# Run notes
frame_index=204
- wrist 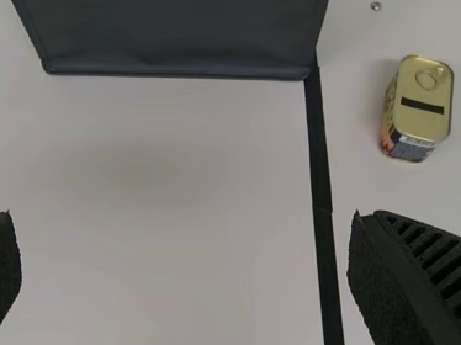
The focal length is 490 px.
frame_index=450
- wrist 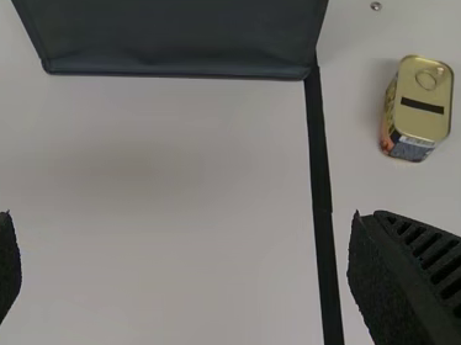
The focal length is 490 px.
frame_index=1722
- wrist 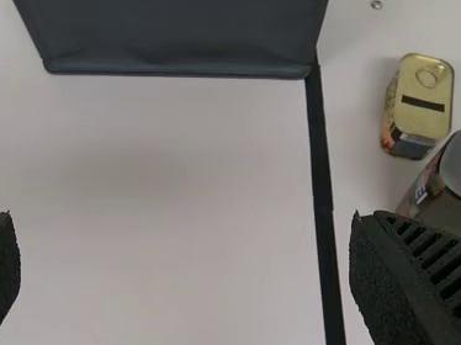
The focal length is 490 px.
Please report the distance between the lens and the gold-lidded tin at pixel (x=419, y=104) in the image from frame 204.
Roughly 0.480 m.
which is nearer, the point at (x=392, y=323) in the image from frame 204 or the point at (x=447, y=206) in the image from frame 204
The point at (x=392, y=323) in the image from frame 204.
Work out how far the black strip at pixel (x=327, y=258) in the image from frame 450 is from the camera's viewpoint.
Roughly 0.453 m.
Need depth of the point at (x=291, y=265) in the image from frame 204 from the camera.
Roughly 0.448 m.
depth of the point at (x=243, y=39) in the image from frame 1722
Roughly 0.497 m.
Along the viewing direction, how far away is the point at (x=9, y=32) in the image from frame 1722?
Roughly 0.561 m.
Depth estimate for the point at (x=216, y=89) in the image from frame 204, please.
Roughly 0.535 m.
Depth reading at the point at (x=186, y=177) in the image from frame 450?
Roughly 0.485 m.
